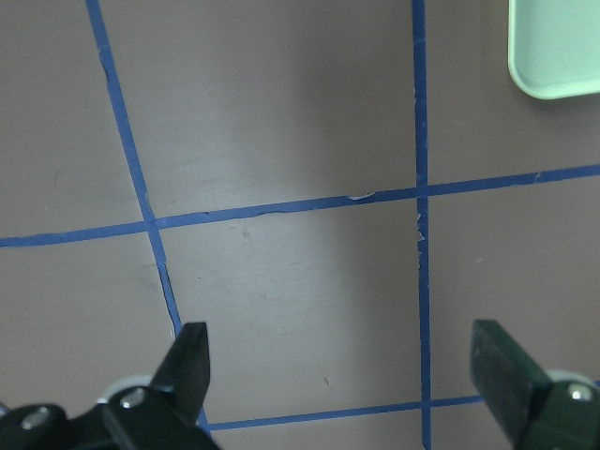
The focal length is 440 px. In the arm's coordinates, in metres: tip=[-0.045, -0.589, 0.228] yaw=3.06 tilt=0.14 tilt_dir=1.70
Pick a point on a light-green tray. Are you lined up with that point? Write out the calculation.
Light-green tray: pixel (553, 33)
Spot straight below the gripper: (318, 177)
Error right in the picture: about 0.184 m
Error up in the picture: about 0.110 m
Picture right, in the arm's axes = (cos(yaw), sin(yaw)) = (cos(3.06), sin(3.06)) = (-0.997, 0.082)
Picture up, in the arm's axes = (-sin(yaw), cos(yaw)) = (-0.082, -0.997)
Move = error right * picture right + error up * picture up = 0.184 * (-0.997, 0.082) + 0.110 * (-0.082, -0.997) = (-0.192, -0.095) m
Target = tip + move = (-0.045, -0.589) + (-0.192, -0.095) = (-0.237, -0.684) m
Distance to move = sqrt((-0.192)^2 + (-0.095)^2) = 0.214 m
Lined up (within 0.02 m)? 0.214 >= 0.02, so no
